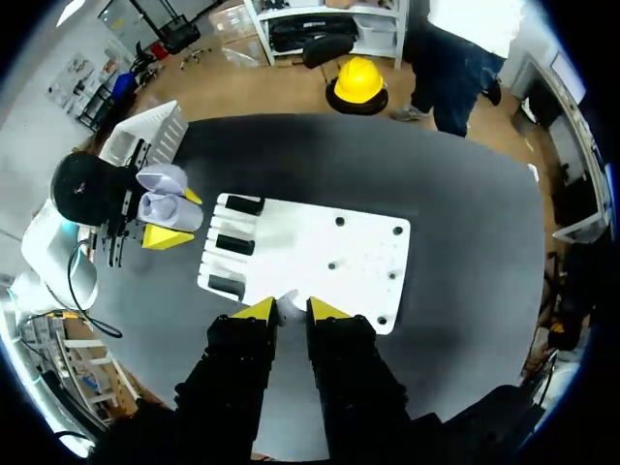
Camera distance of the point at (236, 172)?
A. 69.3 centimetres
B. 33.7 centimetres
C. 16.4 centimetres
B
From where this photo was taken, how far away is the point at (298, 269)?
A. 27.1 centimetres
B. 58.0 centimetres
A
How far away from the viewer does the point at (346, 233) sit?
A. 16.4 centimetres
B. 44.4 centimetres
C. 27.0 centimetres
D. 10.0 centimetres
C
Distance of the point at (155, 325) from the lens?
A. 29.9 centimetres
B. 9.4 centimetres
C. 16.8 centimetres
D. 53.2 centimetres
A
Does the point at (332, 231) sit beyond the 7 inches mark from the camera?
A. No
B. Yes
B
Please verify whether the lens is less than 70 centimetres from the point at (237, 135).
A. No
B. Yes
B
